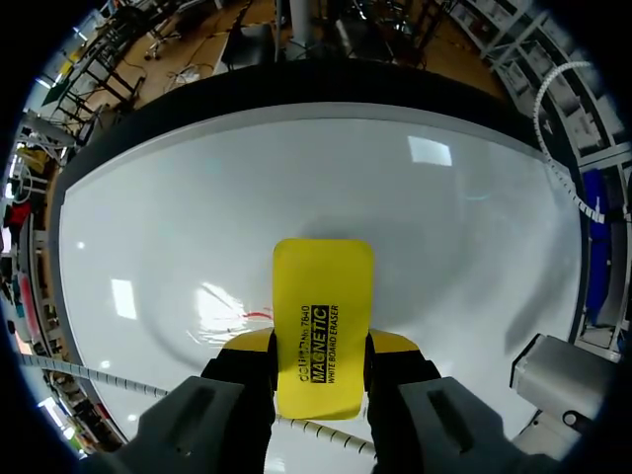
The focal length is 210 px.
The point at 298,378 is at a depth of 8.7cm.
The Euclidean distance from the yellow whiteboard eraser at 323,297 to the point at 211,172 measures 11.5cm.
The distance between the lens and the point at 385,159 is 13.0cm.
